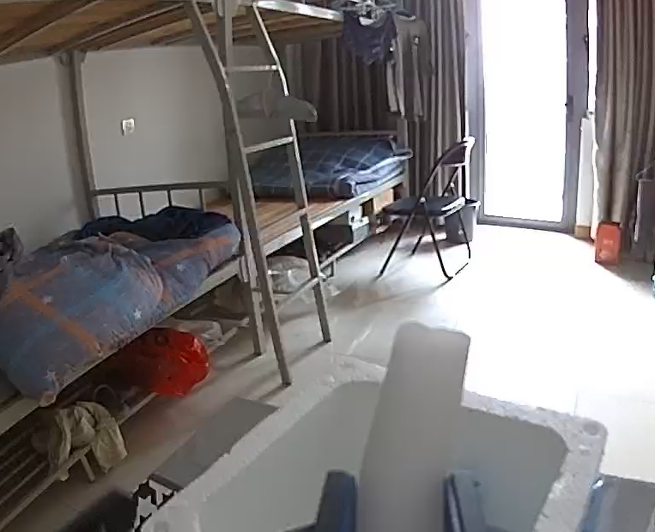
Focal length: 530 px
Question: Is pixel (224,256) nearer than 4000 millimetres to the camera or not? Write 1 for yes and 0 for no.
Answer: 1

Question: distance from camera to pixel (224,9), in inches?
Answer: 70.0

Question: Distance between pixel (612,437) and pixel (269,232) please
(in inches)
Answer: 62.7

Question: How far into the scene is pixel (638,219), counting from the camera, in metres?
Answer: 2.745

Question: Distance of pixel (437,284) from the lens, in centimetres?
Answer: 282.7

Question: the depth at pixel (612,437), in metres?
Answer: 1.495

